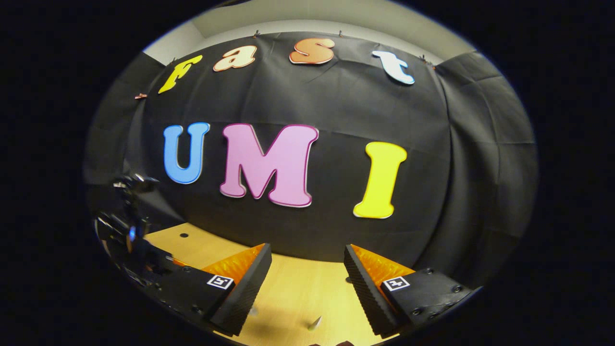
Input: Need depth of the table near [297, 288] from the camera. (Unit: inches) Return JSON.
Output: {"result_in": 16.1}
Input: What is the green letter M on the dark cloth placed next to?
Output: The letter M is pink-purple rather than green, and it sits just right of a blue U.
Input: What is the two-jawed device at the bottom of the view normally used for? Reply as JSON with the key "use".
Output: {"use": "gripping and holding objects"}
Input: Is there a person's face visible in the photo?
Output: No, there is no face visible in the photo.
